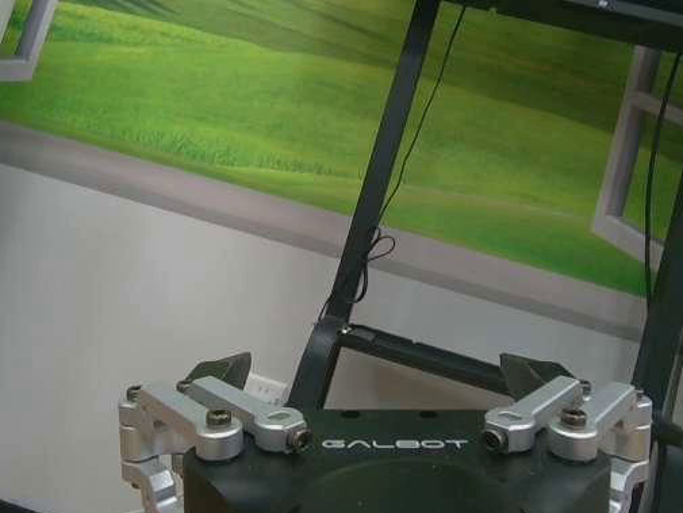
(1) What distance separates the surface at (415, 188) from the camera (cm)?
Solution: It's roughly 101.9 centimeters from the lens.
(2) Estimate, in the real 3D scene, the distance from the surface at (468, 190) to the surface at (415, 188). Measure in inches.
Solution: Approximately 4.0 inches.
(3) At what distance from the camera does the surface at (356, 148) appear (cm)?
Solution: About 103.1 centimeters.
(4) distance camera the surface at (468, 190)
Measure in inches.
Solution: About 39.8 inches.
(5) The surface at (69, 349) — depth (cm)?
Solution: The camera is 105.1 centimeters from the surface at (69, 349).
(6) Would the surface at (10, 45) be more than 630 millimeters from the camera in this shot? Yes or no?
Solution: Yes.
